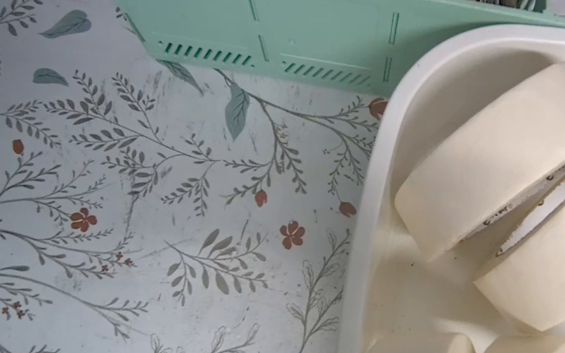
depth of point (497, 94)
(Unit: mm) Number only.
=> 223
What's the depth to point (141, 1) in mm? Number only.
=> 279
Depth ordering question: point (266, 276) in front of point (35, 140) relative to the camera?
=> yes
